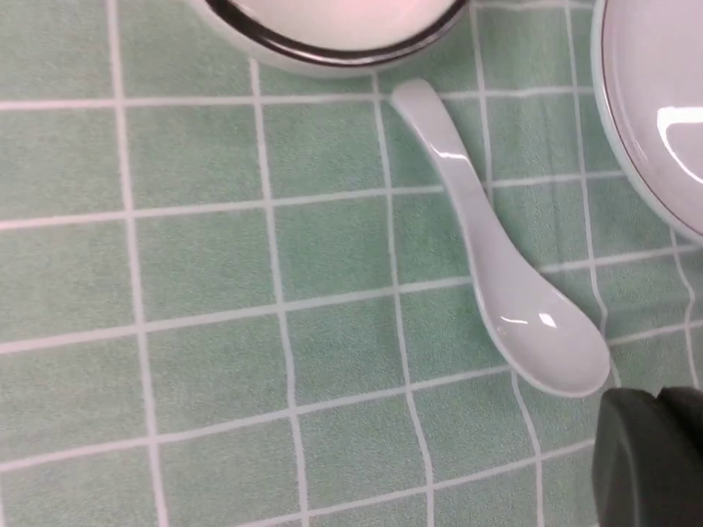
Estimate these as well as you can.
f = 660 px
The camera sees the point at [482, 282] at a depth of 26.7 cm.
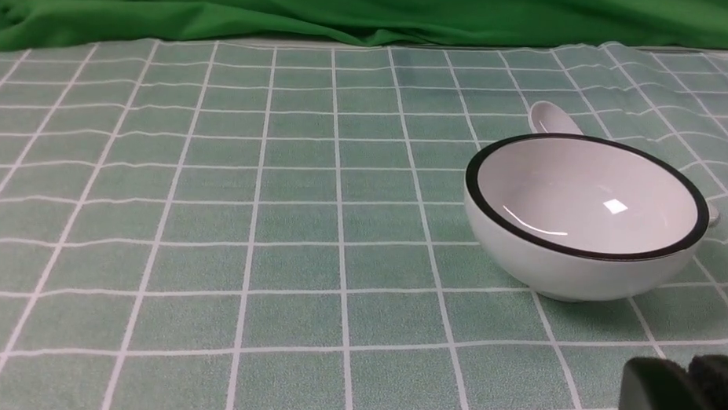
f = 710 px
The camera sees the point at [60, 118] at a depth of 49.0 cm.
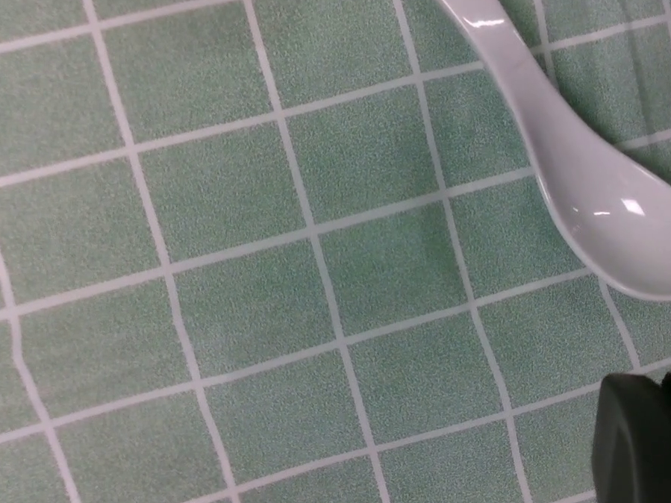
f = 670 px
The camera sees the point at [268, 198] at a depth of 22.6 cm.
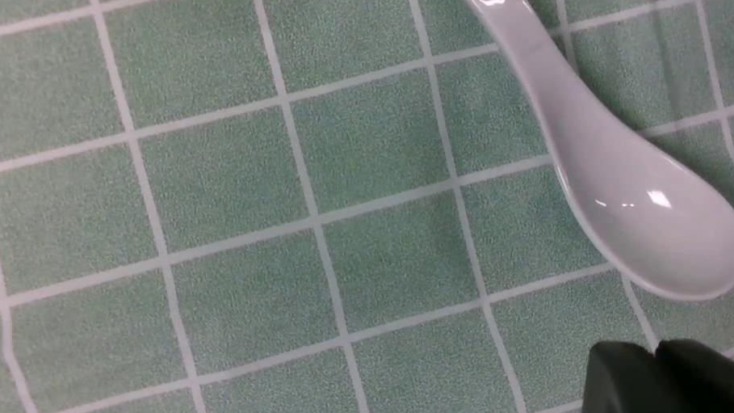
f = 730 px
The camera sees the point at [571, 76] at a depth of 23.2 cm.
